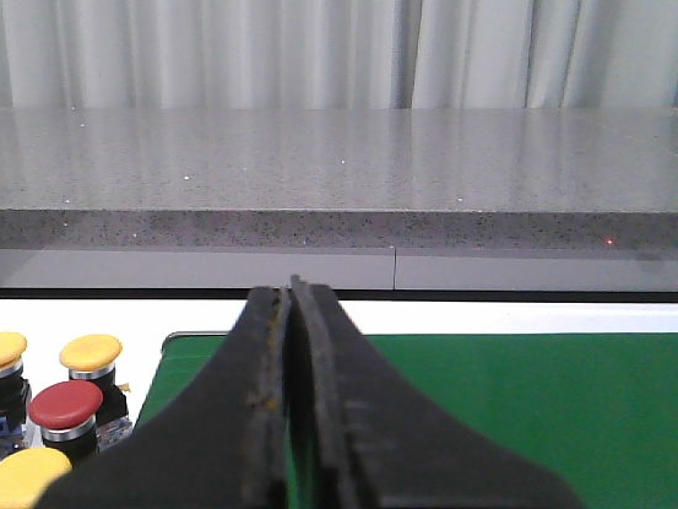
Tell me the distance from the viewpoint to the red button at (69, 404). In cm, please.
About 33.1 cm
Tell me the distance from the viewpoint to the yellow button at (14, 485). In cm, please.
About 27.4 cm
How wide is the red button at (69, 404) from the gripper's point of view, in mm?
About 37 mm
